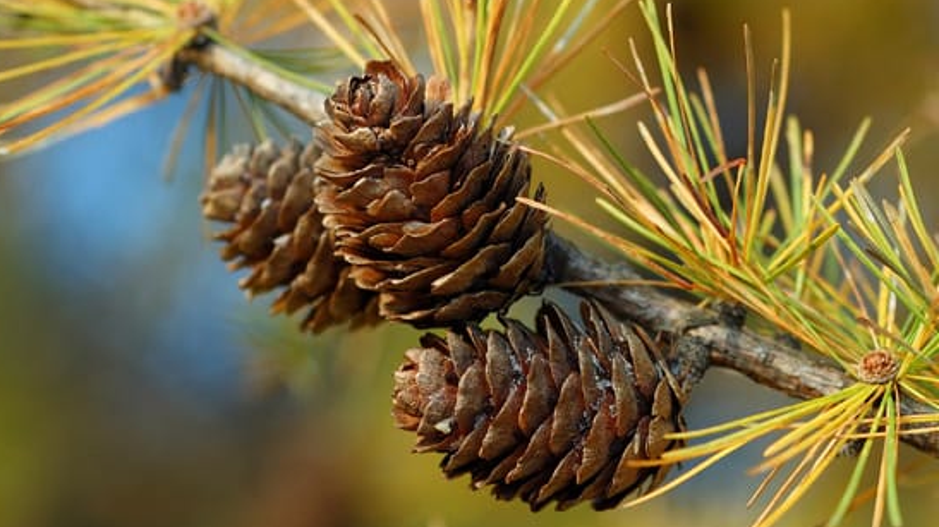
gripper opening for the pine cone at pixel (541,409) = 2.1 centimetres
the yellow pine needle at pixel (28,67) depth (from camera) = 22.1 centimetres
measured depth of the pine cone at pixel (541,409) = 18.0 centimetres
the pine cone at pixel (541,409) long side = 3.0 centimetres
